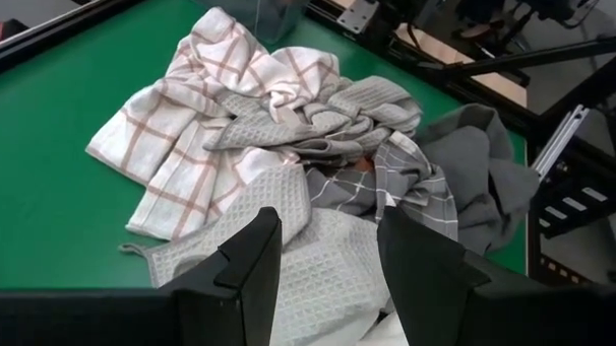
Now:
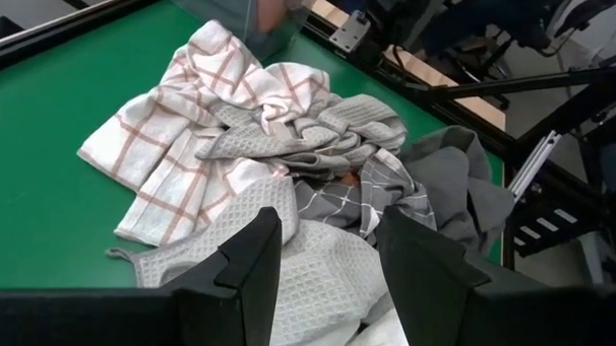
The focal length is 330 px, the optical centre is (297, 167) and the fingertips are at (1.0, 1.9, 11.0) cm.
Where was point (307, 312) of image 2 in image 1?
[323, 303]
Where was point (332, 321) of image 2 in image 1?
[350, 311]
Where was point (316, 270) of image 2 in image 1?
[331, 260]
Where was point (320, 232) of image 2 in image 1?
[334, 221]
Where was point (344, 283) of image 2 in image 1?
[360, 273]
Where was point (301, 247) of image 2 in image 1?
[314, 236]
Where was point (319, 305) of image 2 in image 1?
[336, 295]
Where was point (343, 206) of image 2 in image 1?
[357, 193]
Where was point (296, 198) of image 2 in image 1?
[308, 186]
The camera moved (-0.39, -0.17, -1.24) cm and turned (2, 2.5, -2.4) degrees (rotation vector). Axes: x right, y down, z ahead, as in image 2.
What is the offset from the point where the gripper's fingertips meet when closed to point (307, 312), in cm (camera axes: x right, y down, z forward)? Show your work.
In image 1: (323, 303)
Lens distortion: small
With the camera's turn undone = (323, 303) rotated by (-2, -2.5, 2.4) degrees = (303, 317)
Shift in y = 317 - 312 = 5 px, too small to triangulate
Estimated depth ≈ 27.6 cm
Right of the camera = (x - centre x) · depth / focal length = (307 - 297) · 27.6 / 330 = 0.8 cm
Down from the camera = (y - centre y) · depth / focal length = (312 - 167) · 27.6 / 330 = 12.1 cm
From the fingertips = (right, down, depth) - fingertips = (0.8, 12.1, 27.6) - (1.0, 1.9, 11.0) = (-0.2, 10.2, 16.6) cm
Would closing now pinch that exact spot? no
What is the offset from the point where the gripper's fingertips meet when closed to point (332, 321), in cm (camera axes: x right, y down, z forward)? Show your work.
In image 1: (350, 311)
Lens distortion: small
With the camera's turn undone = (350, 311) rotated by (-2, -2.5, 2.4) degrees = (330, 326)
Shift in y = 326 - 321 = 5 px, too small to triangulate
Estimated depth ≈ 27.3 cm
Right of the camera = (x - centre x) · depth / focal length = (332 - 297) · 27.3 / 330 = 2.9 cm
Down from the camera = (y - centre y) · depth / focal length = (321 - 167) · 27.3 / 330 = 12.7 cm
From the fingertips = (right, down, depth) - fingertips = (2.9, 12.7, 27.3) - (1.0, 1.9, 11.0) = (1.9, 10.8, 16.3) cm
Would closing now pinch that exact spot? no
